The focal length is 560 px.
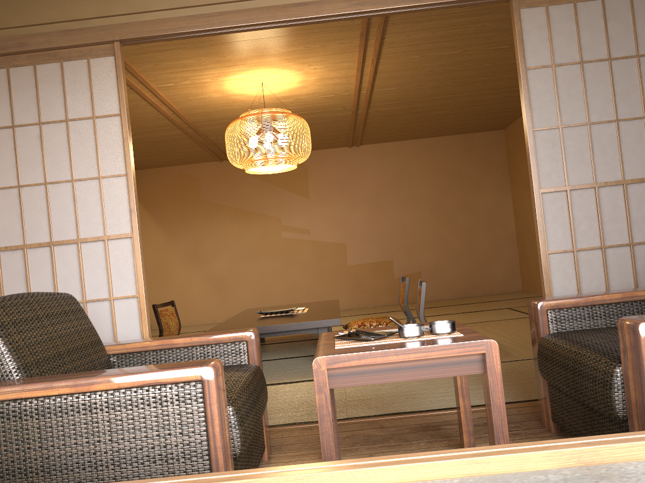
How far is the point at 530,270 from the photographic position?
8074 mm

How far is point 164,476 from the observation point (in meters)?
1.50

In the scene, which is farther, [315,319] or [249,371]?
[315,319]

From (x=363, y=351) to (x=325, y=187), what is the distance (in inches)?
280

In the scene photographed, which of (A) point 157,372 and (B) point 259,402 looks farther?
(B) point 259,402

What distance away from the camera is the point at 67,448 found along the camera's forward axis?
1.50 meters

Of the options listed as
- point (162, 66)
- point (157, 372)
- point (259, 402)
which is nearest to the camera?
point (157, 372)

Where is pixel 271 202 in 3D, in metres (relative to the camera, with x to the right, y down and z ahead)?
(-0.79, -0.78, 8.63)

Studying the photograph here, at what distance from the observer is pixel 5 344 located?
1.66m

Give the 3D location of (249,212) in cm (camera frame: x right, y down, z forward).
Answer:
(-113, -62, 864)

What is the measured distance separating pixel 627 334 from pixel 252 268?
7.34 m

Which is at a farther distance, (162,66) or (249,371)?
(162,66)

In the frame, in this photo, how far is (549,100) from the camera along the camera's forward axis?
3.30 m

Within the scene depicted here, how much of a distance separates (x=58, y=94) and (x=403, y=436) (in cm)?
303

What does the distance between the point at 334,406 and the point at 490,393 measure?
0.67 metres

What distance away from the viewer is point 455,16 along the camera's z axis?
13.7 feet

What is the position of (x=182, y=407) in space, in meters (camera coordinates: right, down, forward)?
(-0.38, 0.42, 1.50)

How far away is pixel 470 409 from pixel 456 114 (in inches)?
229

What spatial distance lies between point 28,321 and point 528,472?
158 cm

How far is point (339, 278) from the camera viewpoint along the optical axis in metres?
8.59

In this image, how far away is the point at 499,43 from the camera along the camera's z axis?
191 inches

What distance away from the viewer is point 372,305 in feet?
28.1

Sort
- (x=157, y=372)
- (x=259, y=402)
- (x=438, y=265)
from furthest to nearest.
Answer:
(x=438, y=265) > (x=259, y=402) > (x=157, y=372)
